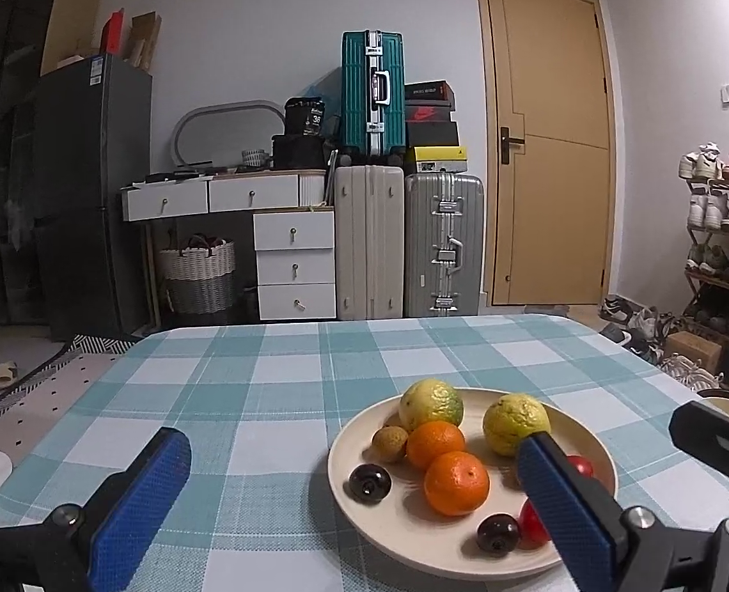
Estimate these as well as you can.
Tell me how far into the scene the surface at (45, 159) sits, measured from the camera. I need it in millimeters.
Maybe 1419 mm.
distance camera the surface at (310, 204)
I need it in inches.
65.6 in from the camera.
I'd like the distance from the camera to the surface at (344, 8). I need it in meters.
About 1.817 m.
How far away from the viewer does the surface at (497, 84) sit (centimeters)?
198.7 cm from the camera.
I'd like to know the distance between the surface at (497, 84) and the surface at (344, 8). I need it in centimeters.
Looks like 98.7 cm.
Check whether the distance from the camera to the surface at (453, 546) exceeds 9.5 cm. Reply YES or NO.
YES
